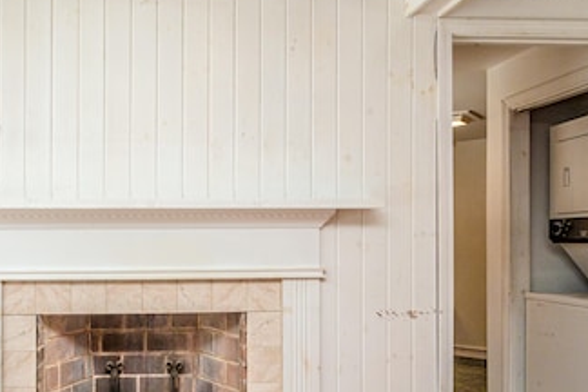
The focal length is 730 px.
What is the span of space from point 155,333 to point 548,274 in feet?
7.88

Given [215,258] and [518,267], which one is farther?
[518,267]

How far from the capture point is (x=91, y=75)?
9.61ft

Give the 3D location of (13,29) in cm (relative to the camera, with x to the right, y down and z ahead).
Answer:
(-109, -64, 292)

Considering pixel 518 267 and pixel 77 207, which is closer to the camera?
pixel 77 207

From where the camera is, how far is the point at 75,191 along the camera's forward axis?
9.50 ft

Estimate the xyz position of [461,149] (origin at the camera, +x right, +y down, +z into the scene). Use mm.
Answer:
(1712, -465, 7425)

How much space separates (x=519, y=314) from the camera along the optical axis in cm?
422

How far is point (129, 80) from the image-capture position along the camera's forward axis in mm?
2941

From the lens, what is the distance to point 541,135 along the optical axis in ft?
14.5

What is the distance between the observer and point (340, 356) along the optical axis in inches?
115

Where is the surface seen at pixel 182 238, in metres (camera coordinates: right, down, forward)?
(-0.44, 0.17, 2.89)

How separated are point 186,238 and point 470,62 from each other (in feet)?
7.70

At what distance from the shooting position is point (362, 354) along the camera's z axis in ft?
9.59

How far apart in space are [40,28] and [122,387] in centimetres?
157

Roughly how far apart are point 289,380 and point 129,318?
0.80m

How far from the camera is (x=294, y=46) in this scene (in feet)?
9.81

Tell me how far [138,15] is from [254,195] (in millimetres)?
844

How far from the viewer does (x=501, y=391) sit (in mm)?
4269

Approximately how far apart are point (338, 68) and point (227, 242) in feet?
2.75
